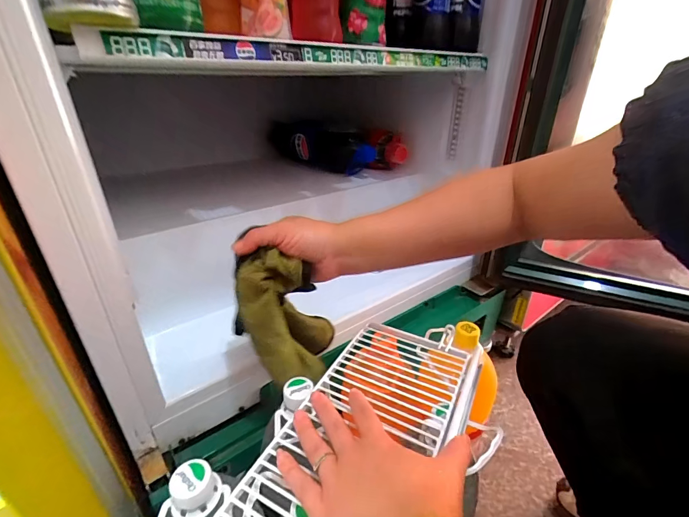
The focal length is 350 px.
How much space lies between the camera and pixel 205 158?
0.91 metres

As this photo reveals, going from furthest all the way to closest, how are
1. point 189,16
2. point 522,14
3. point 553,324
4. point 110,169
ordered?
point 110,169, point 522,14, point 553,324, point 189,16

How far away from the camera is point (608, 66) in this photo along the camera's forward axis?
1.828ft

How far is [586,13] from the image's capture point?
1.619 ft

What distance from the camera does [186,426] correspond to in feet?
1.46

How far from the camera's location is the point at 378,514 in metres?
0.21

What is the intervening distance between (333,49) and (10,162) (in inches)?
13.50

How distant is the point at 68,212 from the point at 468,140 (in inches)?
26.37

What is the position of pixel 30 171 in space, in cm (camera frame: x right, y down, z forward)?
(-23.8, -6.6, 26.4)

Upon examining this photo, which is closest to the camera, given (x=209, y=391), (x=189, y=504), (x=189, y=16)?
(x=189, y=504)

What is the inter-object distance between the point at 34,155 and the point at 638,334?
578mm

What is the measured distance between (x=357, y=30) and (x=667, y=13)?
509 millimetres

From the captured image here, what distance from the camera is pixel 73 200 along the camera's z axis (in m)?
0.29

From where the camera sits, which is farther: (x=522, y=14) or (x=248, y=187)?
(x=248, y=187)

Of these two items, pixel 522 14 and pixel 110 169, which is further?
pixel 110 169

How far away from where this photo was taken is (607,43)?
533 millimetres

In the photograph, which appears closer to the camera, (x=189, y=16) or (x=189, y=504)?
(x=189, y=504)

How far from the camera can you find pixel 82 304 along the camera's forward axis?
319 mm

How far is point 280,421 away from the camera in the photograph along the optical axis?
37.0cm

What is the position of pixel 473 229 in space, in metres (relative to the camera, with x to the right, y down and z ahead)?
(0.133, -0.029, 0.358)

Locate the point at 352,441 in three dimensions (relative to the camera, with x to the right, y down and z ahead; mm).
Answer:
(6, 143, 272)

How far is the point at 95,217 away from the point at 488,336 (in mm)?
767

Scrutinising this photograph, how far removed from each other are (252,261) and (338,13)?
341 millimetres
